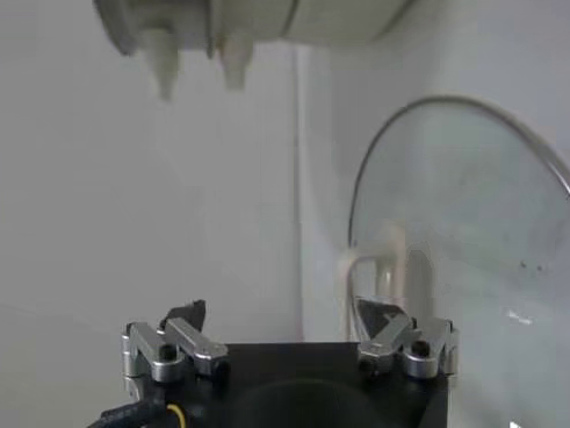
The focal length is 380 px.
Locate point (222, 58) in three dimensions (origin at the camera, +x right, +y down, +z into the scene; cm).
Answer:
(-5.0, -12.2, 29.9)

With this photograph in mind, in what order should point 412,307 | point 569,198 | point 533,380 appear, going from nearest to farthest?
point 569,198 → point 533,380 → point 412,307

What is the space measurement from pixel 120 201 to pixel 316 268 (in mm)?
330

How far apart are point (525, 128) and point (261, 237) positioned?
50.4cm

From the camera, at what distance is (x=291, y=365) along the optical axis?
0.526 feet

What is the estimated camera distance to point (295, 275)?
0.694 m

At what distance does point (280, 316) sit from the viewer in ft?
2.321

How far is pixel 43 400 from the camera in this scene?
0.641m

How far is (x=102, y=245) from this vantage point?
0.610m

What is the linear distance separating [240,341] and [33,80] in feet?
1.782

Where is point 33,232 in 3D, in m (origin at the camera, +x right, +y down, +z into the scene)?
(-0.401, 0.029, 0.580)

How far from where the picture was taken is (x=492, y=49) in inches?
8.40

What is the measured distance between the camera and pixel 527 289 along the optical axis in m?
0.200

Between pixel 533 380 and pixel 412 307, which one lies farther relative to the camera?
pixel 412 307

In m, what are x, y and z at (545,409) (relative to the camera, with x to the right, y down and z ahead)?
(0.129, 0.097, 0.195)

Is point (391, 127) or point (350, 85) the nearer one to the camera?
point (391, 127)

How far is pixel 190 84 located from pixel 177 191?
17.0cm

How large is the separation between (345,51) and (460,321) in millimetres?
295

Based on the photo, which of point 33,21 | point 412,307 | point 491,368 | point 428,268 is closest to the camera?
point 491,368

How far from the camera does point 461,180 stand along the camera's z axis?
24.4cm

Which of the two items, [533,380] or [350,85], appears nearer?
[533,380]

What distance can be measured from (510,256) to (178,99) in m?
0.517

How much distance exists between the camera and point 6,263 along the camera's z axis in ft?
1.905
